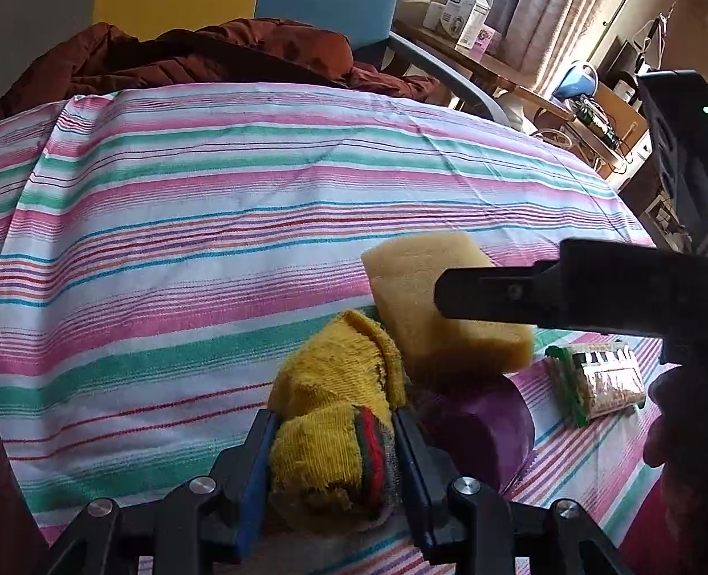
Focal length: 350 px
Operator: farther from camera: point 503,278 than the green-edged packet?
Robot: No.
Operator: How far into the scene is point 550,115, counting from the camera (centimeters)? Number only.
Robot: 105.6
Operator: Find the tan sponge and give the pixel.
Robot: 413,301
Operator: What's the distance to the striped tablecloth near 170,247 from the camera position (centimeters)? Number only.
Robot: 16.2
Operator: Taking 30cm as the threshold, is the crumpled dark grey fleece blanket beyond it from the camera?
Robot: Can't see any crumpled dark grey fleece blanket.
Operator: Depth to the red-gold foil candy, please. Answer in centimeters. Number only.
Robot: Not in view.
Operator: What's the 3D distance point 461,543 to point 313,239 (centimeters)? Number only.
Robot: 16.6
